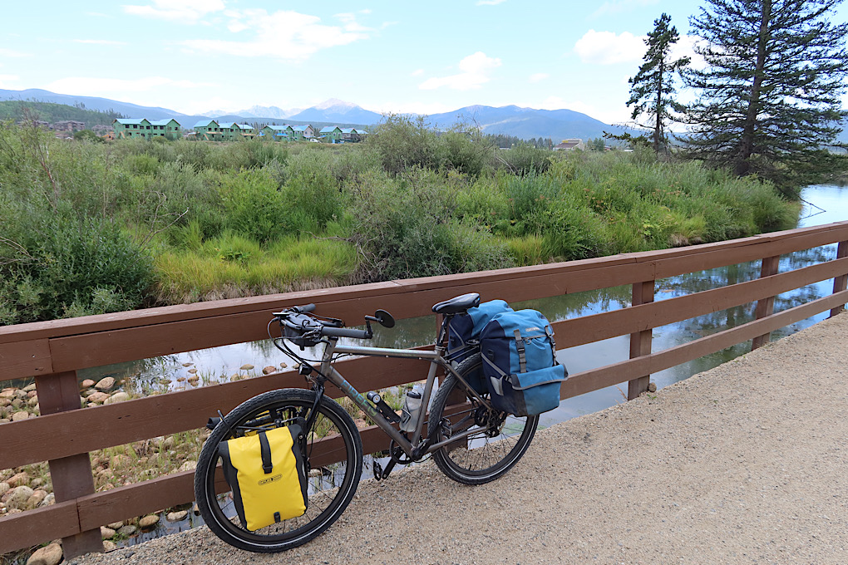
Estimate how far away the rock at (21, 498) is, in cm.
395.5
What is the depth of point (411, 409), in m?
2.867
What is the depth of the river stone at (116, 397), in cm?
576.4
